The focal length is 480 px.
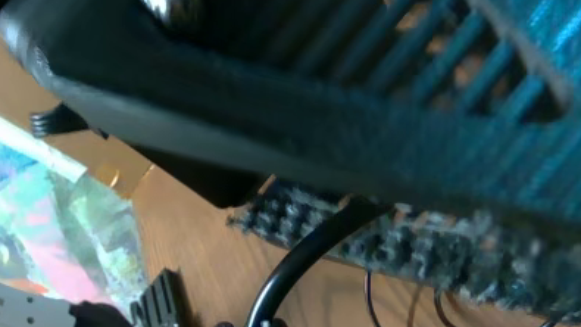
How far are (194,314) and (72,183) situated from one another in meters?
0.54

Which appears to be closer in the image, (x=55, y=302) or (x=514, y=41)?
(x=514, y=41)

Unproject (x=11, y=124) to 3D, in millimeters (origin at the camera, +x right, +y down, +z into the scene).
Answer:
(-516, -73, 836)

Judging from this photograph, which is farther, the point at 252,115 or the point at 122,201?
the point at 122,201

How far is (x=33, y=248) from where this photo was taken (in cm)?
93.7

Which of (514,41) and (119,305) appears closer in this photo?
(514,41)

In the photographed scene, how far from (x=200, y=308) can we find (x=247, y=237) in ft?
0.34

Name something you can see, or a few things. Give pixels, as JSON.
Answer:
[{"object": "black cable", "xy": [297, 265]}]

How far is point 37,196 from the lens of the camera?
929 millimetres

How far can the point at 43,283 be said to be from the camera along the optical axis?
3.136 feet

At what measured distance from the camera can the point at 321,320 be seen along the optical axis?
1.385ft

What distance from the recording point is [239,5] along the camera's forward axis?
0.207ft

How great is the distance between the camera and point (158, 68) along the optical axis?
5.6 cm

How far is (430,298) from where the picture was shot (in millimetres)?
364

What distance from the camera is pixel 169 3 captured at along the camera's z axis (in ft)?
0.20

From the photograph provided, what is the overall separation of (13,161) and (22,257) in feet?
0.66

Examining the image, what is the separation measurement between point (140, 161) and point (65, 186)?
0.548ft

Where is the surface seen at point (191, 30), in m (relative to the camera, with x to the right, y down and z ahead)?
(-0.013, -0.017, 0.061)
